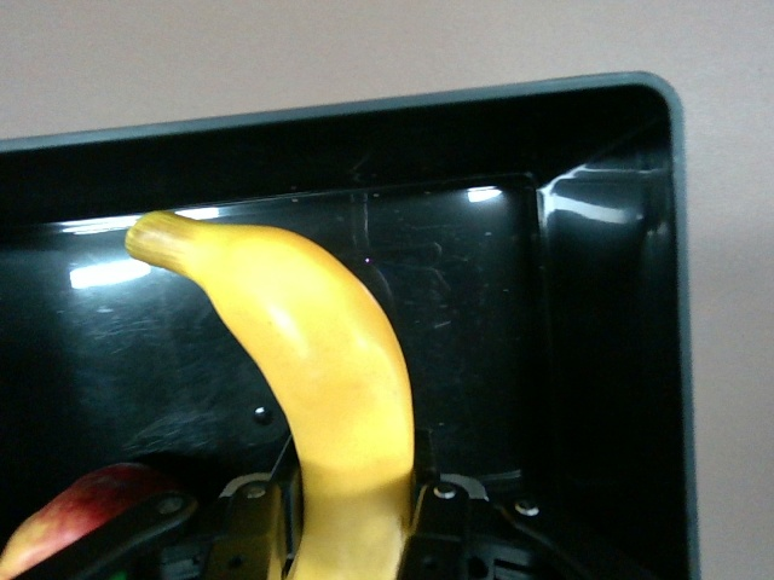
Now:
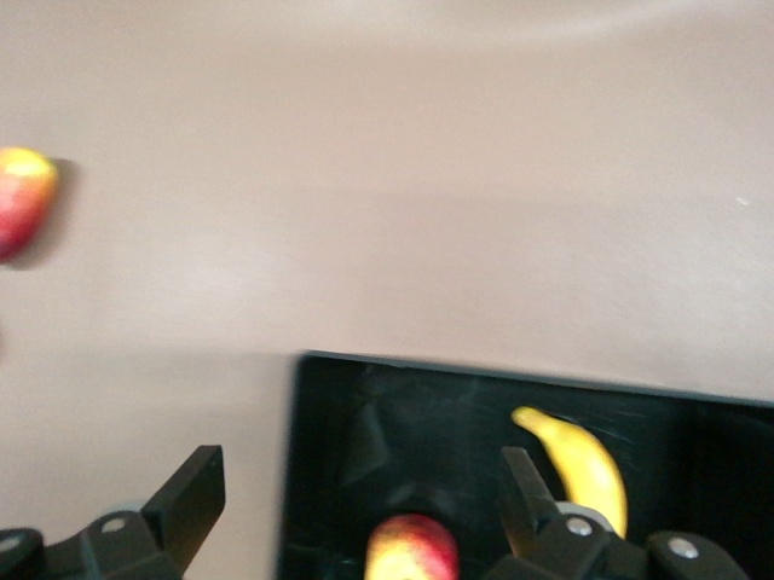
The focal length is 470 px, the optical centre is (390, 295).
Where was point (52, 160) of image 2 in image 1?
out of view
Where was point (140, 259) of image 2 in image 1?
out of view
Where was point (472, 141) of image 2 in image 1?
out of view
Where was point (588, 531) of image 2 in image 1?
on the gripper
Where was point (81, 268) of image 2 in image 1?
out of view
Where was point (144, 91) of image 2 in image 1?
out of view
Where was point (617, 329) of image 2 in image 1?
[396, 93]
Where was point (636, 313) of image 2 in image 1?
[422, 60]
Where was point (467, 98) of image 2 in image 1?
out of view
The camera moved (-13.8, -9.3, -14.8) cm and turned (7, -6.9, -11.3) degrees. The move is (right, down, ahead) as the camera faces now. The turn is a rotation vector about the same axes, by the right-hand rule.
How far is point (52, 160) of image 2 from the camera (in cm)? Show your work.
Match in image 1: out of view, so can't triangulate
Estimated depth ~ 46.1 cm
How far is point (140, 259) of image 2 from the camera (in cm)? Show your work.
Match in image 1: out of view, so can't triangulate
Estimated depth ~ 44.3 cm
